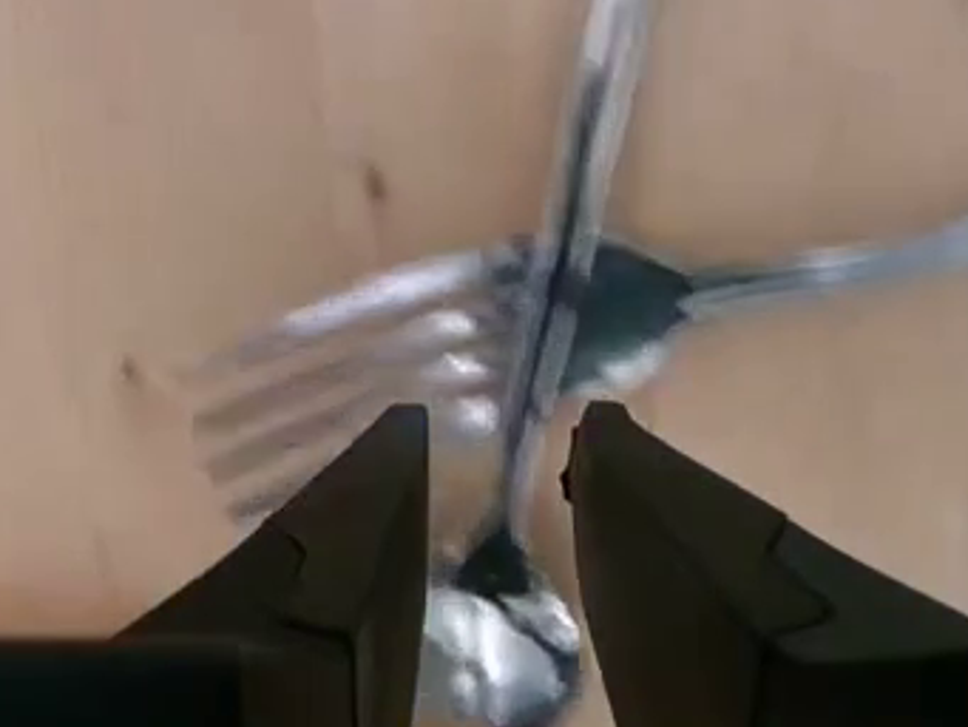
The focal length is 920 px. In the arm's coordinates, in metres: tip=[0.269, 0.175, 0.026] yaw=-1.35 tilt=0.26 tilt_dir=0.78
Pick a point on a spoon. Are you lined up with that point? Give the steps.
Spoon: pixel (606, 75)
Going straight down, the gripper lands at: (523, 388)
Gap right in the picture ≈ 0.011 m
Gap up in the picture ≈ 0.045 m
Picture right, in the arm's axes = (cos(yaw), sin(yaw)) = (cos(-1.35), sin(-1.35)) = (0.219, -0.976)
Picture up, in the arm's axes = (-sin(yaw), cos(yaw)) = (0.976, 0.219)
Move = gap right × picture right + gap up × picture up = 0.011 × (0.219, -0.976) + 0.045 × (0.976, 0.219) = (0.046, -0.001) m
New position = tip + move = (0.269, 0.175) + (0.046, -0.001) = (0.315, 0.174) m
Length of the move = √(0.046² + (-0.001)²) = 0.046 m
Lined up (within 0.02 m)? 0.046 ≥ 0.02, so no
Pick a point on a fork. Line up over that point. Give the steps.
Fork: pixel (336, 376)
Going straight down, the gripper lands at: (523, 388)
Gap right in the picture ≈ -0.029 m
Gap up in the picture ≈ 0.000 m
Picture right, in the arm's axes = (cos(yaw), sin(yaw)) = (cos(-1.35), sin(-1.35)) = (0.219, -0.976)
Picture up, in the arm's axes = (-sin(yaw), cos(yaw)) = (0.976, 0.219)
Move = gap right × picture right + gap up × picture up = -0.029 × (0.219, -0.976) + 0.000 × (0.976, 0.219) = (-0.006, 0.028) m
New position = tip + move = (0.269, 0.175) + (-0.006, 0.028) = (0.263, 0.203) m
Length of the move = √((-0.006)² + 0.028²) = 0.029 m
Already lined up (within 0.02 m)? 0.029 ≥ 0.02, so no
